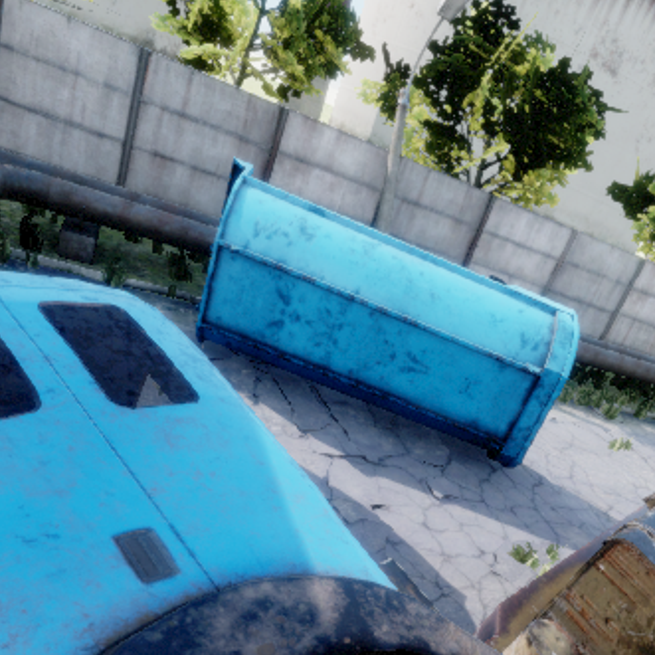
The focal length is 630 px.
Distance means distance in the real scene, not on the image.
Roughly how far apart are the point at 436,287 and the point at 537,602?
6744 millimetres

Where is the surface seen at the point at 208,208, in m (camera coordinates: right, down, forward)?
(-2.62, -2.60, 16.17)

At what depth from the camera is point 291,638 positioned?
1610mm

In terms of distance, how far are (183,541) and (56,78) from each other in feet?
48.2

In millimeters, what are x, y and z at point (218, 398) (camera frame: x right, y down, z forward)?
(-407, 293, 2544)

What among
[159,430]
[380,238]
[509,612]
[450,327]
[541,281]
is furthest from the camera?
[541,281]

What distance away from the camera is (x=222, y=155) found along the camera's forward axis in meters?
15.8

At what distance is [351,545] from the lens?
2.13m

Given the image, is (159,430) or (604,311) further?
(604,311)

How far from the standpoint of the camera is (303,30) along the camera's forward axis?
19710 millimetres

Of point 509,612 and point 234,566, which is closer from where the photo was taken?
point 234,566

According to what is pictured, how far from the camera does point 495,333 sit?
9494 mm

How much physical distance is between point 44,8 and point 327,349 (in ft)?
29.6

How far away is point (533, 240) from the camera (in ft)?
59.6

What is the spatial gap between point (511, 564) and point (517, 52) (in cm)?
1898

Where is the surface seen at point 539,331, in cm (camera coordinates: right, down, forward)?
(330, 7, 958)

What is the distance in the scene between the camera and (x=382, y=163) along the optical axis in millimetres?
16599

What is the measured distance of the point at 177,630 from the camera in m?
1.51

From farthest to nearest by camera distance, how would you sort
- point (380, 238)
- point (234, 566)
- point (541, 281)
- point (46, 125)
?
point (541, 281), point (46, 125), point (380, 238), point (234, 566)

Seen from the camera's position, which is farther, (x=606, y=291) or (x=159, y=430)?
(x=606, y=291)

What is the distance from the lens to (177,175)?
621 inches

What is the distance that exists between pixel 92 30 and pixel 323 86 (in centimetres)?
6227

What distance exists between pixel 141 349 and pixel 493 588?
5.81 meters
